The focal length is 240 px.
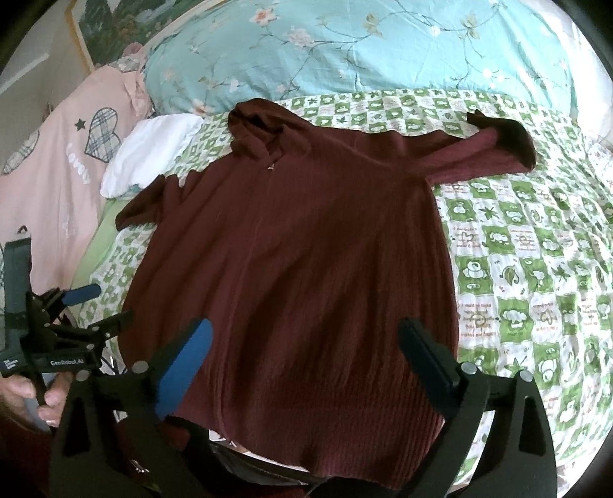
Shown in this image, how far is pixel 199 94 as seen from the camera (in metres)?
0.580

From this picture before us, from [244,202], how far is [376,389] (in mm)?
321

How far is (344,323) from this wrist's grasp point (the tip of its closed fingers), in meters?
0.071

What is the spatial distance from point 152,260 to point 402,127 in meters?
0.519

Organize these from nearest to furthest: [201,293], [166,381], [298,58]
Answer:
[166,381]
[201,293]
[298,58]

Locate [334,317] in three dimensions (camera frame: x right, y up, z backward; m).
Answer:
(0.026, -0.056, -0.196)

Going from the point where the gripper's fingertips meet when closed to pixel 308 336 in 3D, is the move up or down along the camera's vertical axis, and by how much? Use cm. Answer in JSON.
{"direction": "down", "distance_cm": 3.6}

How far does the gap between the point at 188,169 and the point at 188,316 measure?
44.3 centimetres

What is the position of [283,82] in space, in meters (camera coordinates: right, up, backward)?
(-0.055, 0.462, -0.516)

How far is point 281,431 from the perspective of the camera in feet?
0.506

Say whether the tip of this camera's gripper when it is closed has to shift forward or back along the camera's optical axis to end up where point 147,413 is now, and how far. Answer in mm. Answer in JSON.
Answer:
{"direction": "back", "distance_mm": 83}

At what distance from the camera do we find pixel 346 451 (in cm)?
12.9

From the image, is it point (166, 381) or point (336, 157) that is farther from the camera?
point (336, 157)

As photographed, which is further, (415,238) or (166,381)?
(415,238)

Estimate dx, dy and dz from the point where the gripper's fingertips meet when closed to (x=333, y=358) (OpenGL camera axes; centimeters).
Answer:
(2.3, -4.8, -4.4)

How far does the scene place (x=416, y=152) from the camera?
310 mm

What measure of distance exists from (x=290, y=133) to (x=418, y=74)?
0.363m

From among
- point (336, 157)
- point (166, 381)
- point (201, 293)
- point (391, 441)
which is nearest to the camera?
point (166, 381)

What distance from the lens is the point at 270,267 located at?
10.60 inches

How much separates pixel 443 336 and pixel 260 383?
0.159 m

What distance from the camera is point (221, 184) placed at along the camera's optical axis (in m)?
0.418

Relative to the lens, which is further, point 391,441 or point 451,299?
point 451,299

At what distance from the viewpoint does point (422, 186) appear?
247mm

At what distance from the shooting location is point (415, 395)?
13.4cm

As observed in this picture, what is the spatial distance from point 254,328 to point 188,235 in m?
0.210

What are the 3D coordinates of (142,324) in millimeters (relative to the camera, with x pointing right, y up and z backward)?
(-232, -103, -269)

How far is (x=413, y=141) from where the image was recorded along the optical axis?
334mm
